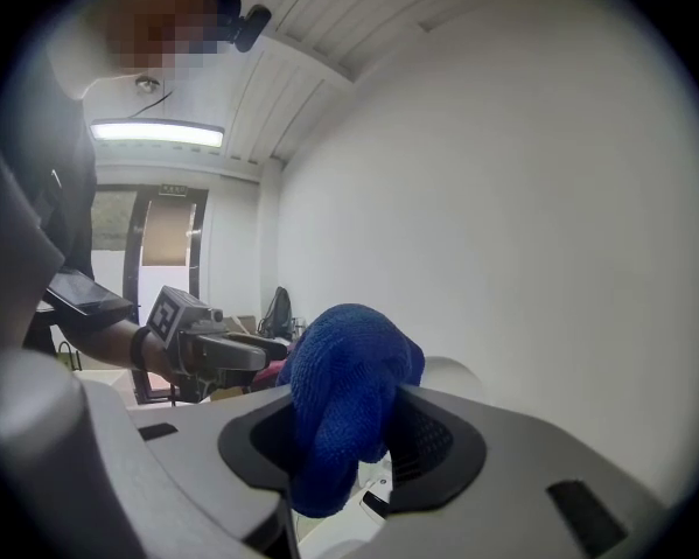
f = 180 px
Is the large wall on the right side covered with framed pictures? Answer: No, it is bare.
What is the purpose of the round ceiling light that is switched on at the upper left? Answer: The lit ceiling light is long and rectangular, not round; it illuminates the room.
quick check: the bunched blue cloth seen at column 343, row 400 or pixel column 458, row 365 closer to cam? Answer: the bunched blue cloth seen at column 343, row 400
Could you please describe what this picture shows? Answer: A gripper holds a bunched piece of fabric in a white-walled room, while a person wearing dark clothing stands to the left with another gripper device at hand.
Is pixel column 303, row 364 or is pixel column 238, row 347 the farther one from the camera? Answer: pixel column 238, row 347
